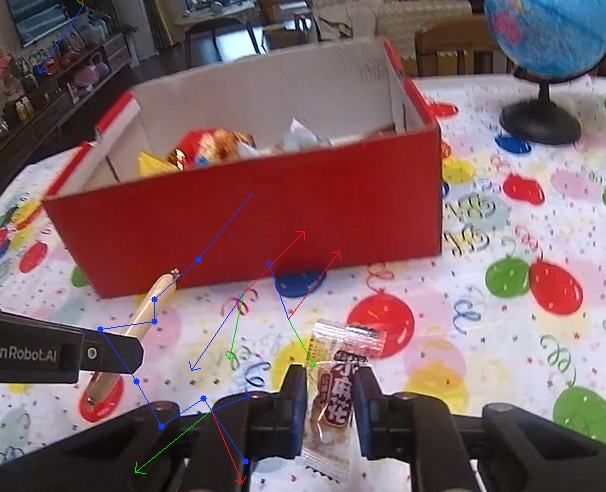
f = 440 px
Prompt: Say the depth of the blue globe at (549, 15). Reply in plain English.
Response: 12.1 inches.

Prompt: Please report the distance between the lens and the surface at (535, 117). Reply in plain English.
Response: I'd say 16.7 inches.

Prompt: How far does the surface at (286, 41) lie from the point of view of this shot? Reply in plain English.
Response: It's 116.9 inches away.

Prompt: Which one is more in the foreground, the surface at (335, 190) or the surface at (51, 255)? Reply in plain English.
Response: The surface at (335, 190) is in front.

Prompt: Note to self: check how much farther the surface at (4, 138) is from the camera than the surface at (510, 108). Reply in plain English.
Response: Around 72.5 inches deeper.

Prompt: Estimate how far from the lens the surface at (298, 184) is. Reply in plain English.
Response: 10.4 inches, roughly.

